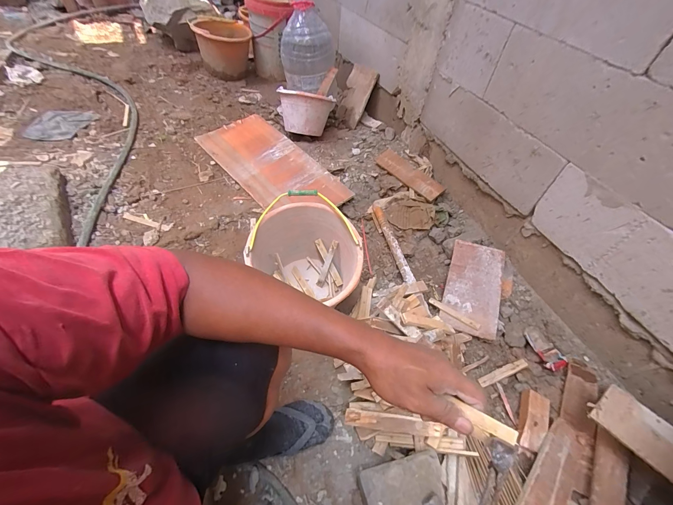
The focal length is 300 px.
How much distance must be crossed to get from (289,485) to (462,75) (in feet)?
4.256

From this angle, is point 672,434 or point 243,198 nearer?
point 672,434

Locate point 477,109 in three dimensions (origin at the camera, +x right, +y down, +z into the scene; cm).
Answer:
(47.2, -47.8, 100.1)

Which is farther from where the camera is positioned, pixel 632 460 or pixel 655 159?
pixel 632 460

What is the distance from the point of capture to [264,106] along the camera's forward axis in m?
1.662

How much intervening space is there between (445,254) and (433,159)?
0.455m

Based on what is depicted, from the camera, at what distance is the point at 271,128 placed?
1.404m

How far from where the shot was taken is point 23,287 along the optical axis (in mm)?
200

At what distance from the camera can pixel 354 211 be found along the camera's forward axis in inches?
46.67

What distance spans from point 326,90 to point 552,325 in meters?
1.378

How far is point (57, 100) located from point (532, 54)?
2029 mm

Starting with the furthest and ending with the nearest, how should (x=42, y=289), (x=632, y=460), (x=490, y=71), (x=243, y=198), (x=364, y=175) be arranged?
(x=364, y=175)
(x=243, y=198)
(x=490, y=71)
(x=632, y=460)
(x=42, y=289)

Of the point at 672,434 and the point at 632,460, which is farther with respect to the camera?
the point at 632,460

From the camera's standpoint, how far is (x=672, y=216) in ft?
2.056

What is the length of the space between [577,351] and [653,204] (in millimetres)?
458

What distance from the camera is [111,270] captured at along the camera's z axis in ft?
0.840

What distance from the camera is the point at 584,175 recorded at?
0.757 m

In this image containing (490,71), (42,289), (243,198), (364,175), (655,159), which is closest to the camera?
(42,289)

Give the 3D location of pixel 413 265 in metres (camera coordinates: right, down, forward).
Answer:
(0.277, 0.046, 1.067)

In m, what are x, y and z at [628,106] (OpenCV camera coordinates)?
(0.629, -0.315, 0.641)

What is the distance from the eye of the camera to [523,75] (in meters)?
0.824

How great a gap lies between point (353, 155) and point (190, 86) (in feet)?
3.647

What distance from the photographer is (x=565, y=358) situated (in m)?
0.870
